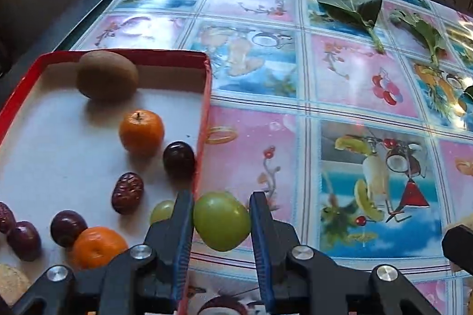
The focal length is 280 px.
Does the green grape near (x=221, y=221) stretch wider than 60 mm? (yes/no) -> No
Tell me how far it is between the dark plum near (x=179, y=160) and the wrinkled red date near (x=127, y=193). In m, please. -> ~0.044 m
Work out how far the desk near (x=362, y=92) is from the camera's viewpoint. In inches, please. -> ~10.9 in
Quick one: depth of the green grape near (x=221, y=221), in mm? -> ~110 mm
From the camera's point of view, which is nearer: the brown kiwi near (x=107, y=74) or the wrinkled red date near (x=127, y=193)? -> The wrinkled red date
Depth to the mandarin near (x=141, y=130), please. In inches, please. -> ~8.0 in
